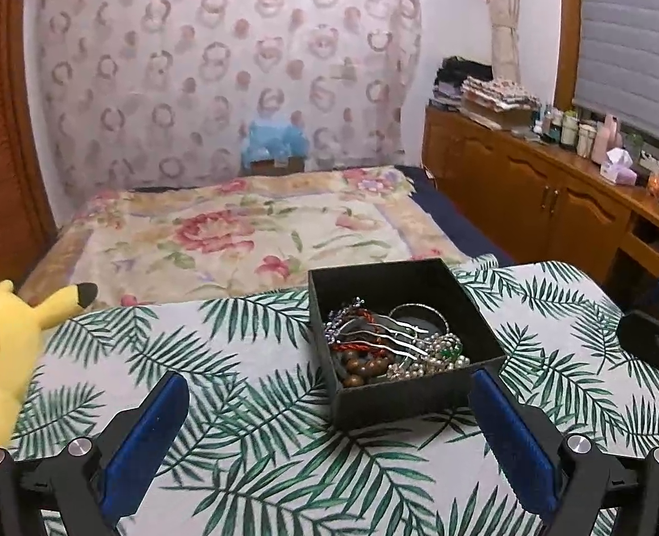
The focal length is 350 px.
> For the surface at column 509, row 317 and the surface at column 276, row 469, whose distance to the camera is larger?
surface at column 509, row 317
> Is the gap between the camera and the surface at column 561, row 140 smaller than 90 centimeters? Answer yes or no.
no
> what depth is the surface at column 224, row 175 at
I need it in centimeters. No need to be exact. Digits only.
200
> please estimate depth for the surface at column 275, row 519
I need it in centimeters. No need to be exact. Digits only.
18
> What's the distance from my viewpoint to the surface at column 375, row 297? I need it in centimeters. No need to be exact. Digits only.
33
